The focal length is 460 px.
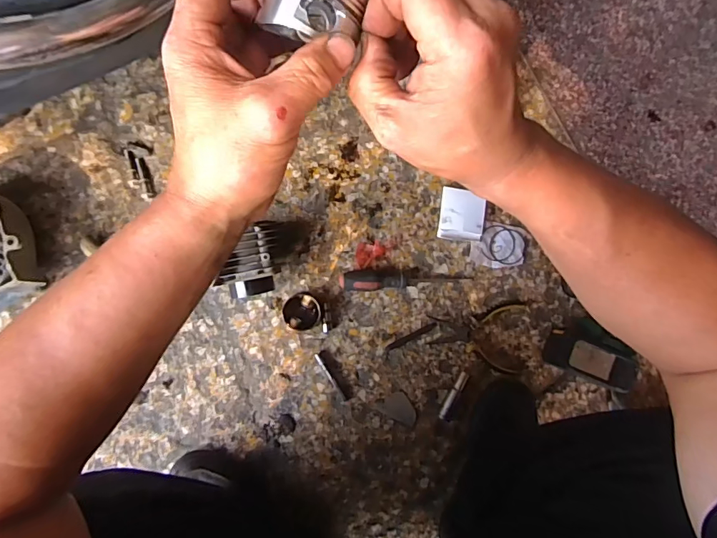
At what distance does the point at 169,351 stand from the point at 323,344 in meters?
0.214

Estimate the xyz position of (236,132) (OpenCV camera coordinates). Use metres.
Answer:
(-0.057, -0.063, 0.216)

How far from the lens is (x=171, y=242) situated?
0.772 ft

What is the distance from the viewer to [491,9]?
0.210 metres

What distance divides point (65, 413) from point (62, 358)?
28 millimetres

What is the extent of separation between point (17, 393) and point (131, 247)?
86mm

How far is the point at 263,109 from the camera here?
21.2 centimetres

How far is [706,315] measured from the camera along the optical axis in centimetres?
25.7

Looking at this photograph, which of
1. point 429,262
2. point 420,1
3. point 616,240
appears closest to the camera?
point 420,1

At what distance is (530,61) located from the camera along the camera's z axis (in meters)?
0.686

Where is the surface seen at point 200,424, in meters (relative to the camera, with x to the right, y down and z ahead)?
(-0.219, 0.217, 0.644)

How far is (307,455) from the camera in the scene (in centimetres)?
65.1

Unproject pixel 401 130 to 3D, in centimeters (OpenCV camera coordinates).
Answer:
(2.2, -7.1, 23.6)

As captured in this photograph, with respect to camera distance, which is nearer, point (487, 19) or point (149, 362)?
point (487, 19)

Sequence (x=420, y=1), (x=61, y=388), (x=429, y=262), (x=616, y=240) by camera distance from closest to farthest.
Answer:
(x=420, y=1) < (x=61, y=388) < (x=616, y=240) < (x=429, y=262)

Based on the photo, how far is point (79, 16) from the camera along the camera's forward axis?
10.58 inches

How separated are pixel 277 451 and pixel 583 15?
79.8 centimetres

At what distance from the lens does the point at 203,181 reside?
0.228 metres

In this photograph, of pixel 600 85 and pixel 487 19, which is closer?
pixel 487 19

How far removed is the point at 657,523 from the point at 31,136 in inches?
31.94

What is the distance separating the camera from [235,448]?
0.644 m

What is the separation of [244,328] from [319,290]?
0.119 meters

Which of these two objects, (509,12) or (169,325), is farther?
(169,325)
